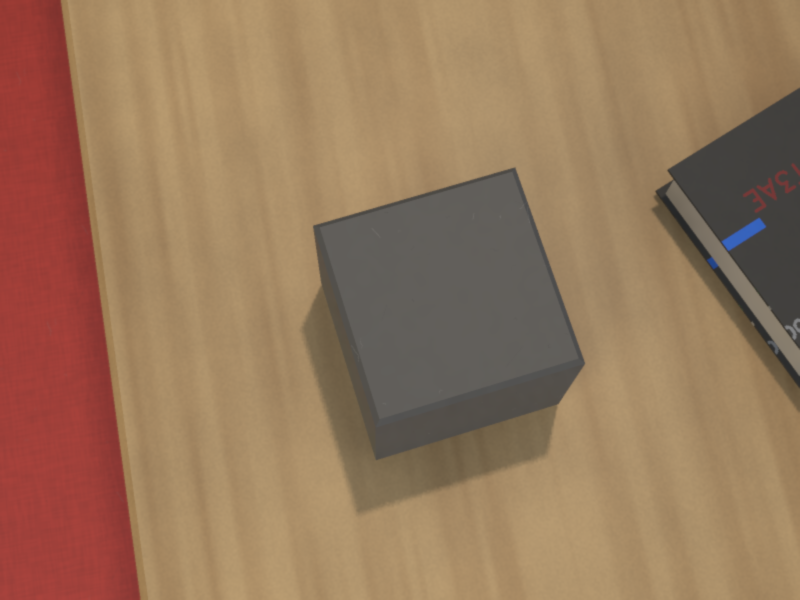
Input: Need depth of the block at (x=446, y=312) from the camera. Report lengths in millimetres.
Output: It's roughly 279 mm from the lens.
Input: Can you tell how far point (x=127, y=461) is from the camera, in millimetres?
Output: About 315 mm.
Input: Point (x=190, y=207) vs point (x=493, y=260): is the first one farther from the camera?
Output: Yes.
